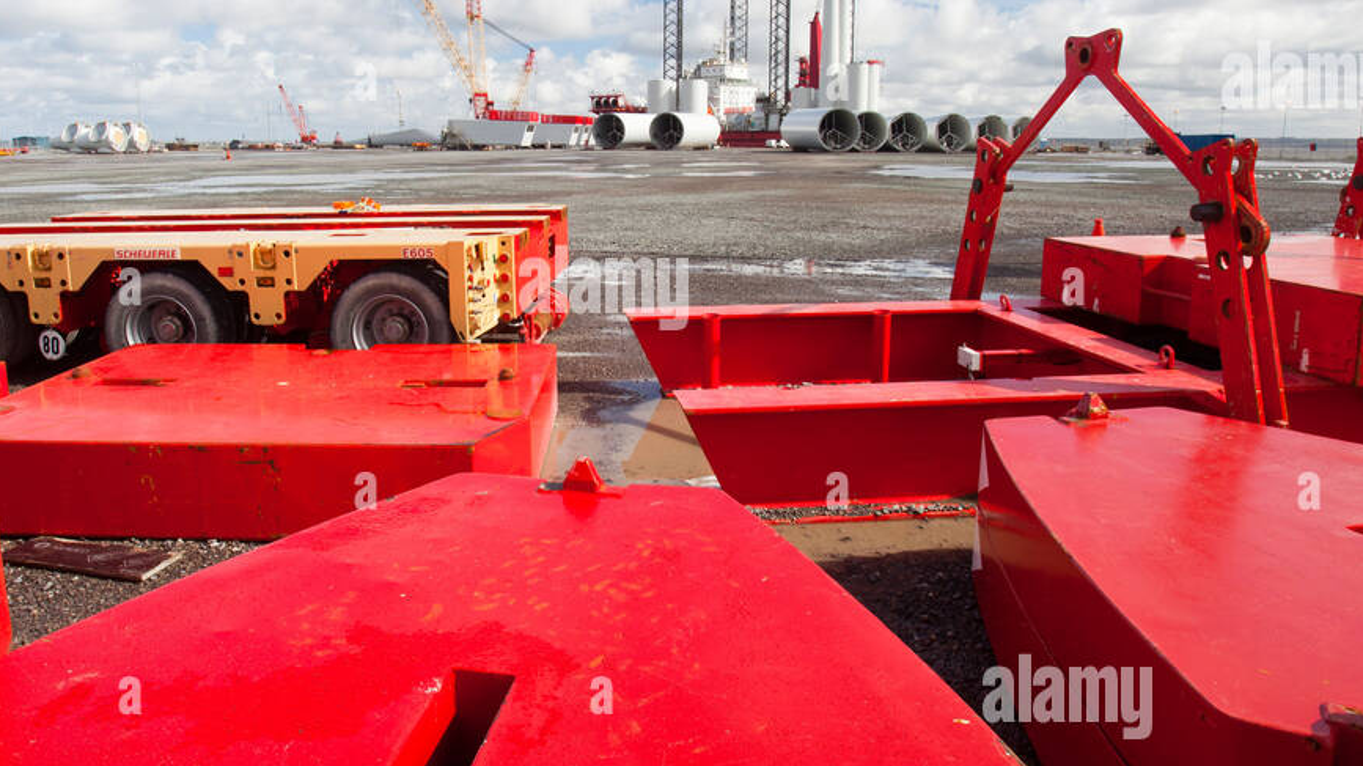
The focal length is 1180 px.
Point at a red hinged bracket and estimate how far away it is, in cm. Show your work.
Pixel: (1209, 208)
Opposite edges: (1033, 118), (1283, 367)
Span in pixels = √((1283 − 1033)² + (367 − 118)²) = 353 px
True span ≈ 122.6 cm
Depth = focal length × true span ÷ span in pixels = 1180 × 122.6 ÷ 353 = 409.8 cm
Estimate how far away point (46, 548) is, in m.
4.37
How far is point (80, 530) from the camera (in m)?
4.43
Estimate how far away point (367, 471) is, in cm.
419.9
